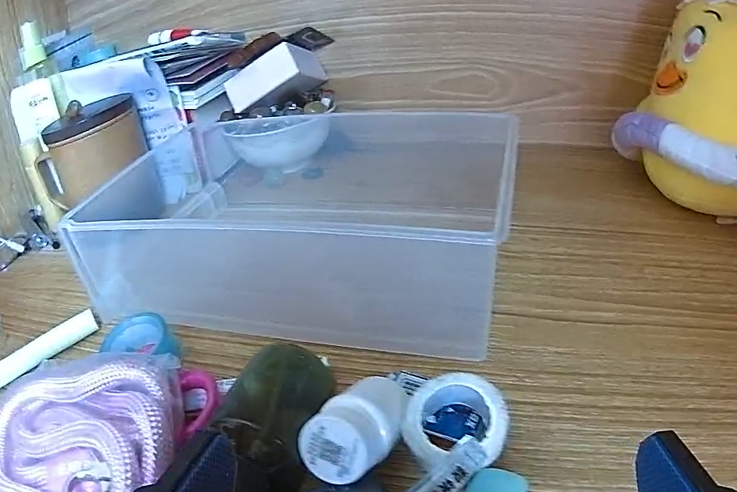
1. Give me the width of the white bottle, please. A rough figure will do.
about 27 mm
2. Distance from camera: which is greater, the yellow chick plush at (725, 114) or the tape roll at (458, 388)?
the yellow chick plush
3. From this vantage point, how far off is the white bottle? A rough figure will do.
about 154 mm
